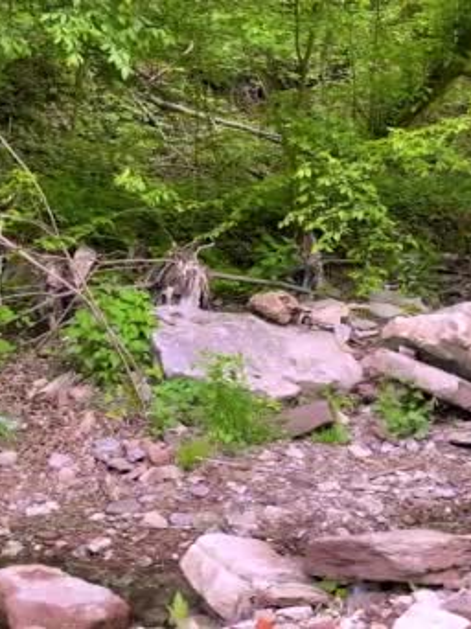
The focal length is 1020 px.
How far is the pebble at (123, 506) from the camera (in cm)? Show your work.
Edges: (105, 509), (140, 504)
Physical size ≈ 20.2 cm
Apparent size = √((140 - 105)² + (509 - 504)²) = 35 px
Distance = focal length × physical size / apparent size = 1020 × 20.2 / 35 = 588.7 cm
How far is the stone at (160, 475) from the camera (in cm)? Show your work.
Edges: (137, 479), (183, 472)
Physical size ≈ 27.3 cm
Apparent size = √((183 - 137)² + (479 - 472)²) = 47 px
Distance = focal length × physical size / apparent size = 1020 × 27.3 / 47 = 592.5 cm
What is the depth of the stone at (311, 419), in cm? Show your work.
Edges: (280, 428), (335, 410)
Physical size ≈ 37.9 cm
Apparent size = √((335 - 280)² + (428 - 410)²) = 58 px
Distance = focal length × physical size / apparent size = 1020 × 37.9 / 58 = 666.5 cm
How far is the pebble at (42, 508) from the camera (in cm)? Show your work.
Edges: (24, 512), (59, 505)
Physical size ≈ 20.2 cm
Apparent size = √((59 - 24)² + (512 - 505)²) = 36 px
Distance = focal length × physical size / apparent size = 1020 × 20.2 / 36 = 572.3 cm
